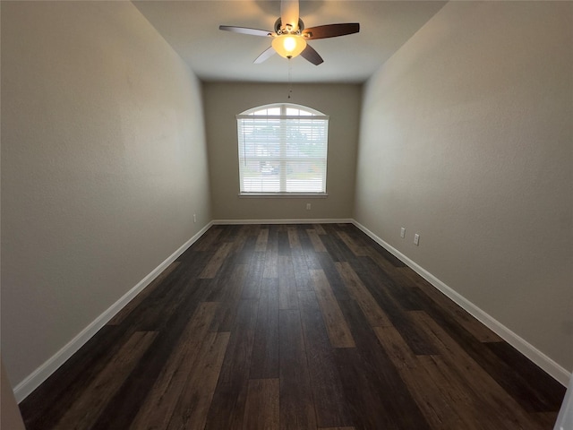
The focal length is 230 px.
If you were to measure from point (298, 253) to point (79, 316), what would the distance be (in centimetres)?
219

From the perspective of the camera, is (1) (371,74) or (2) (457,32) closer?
(2) (457,32)

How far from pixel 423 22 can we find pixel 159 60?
8.97 feet

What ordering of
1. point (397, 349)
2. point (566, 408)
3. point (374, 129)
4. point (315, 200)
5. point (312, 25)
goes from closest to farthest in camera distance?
1. point (566, 408)
2. point (397, 349)
3. point (312, 25)
4. point (374, 129)
5. point (315, 200)

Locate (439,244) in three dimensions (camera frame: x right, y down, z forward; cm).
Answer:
(145, 28, 219)

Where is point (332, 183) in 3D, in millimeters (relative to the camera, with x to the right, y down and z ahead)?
(898, -619, 4500)

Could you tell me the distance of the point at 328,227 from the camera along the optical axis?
4.35 m

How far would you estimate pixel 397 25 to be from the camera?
2.32 metres

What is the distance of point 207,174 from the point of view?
4168mm

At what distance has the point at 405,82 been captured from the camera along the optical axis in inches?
107

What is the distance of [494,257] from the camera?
163 centimetres

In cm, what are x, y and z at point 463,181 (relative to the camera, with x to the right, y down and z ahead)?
(145, -28, 189)

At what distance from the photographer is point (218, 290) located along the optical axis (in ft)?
7.11

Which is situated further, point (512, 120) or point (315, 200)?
point (315, 200)

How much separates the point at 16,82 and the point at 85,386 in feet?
5.16

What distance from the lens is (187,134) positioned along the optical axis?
10.8ft

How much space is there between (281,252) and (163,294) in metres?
1.47

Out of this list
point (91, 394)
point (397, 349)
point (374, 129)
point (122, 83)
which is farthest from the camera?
point (374, 129)

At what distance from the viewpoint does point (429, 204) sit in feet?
7.62

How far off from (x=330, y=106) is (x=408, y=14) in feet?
6.77

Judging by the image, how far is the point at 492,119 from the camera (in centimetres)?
163

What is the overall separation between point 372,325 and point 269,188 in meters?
3.26

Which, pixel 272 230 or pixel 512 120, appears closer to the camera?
pixel 512 120
